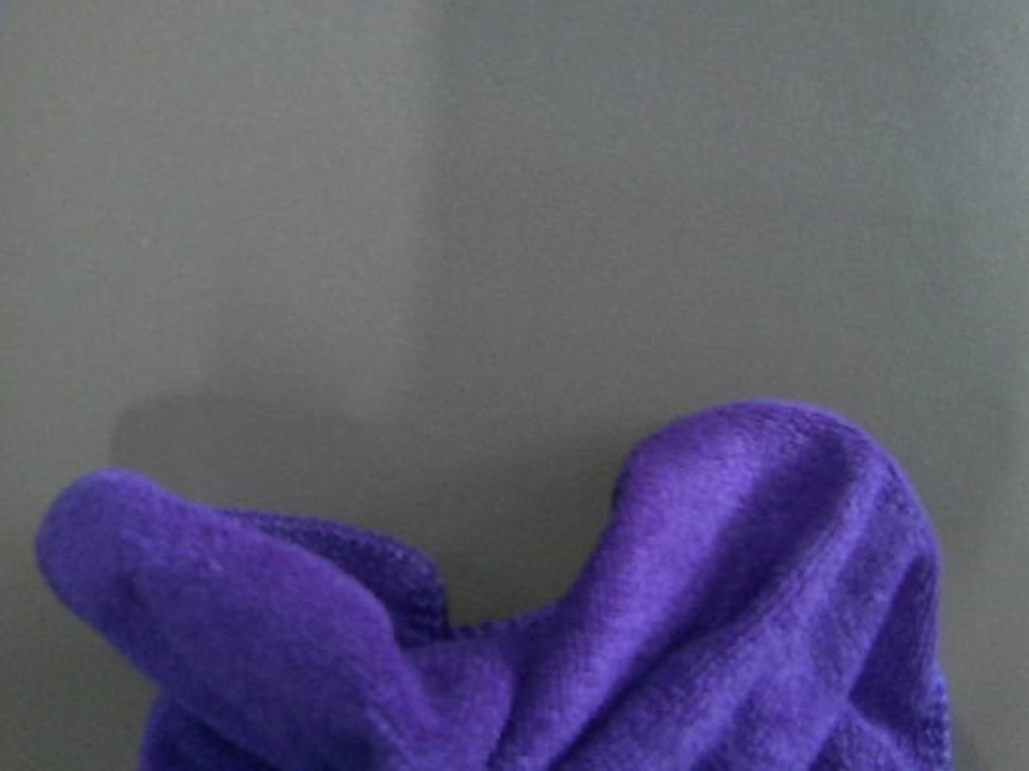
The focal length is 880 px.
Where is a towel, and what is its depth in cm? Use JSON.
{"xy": [741, 635], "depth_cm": 13.8}
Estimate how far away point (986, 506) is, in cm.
17.2
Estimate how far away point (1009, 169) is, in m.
0.166
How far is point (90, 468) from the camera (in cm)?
16.7
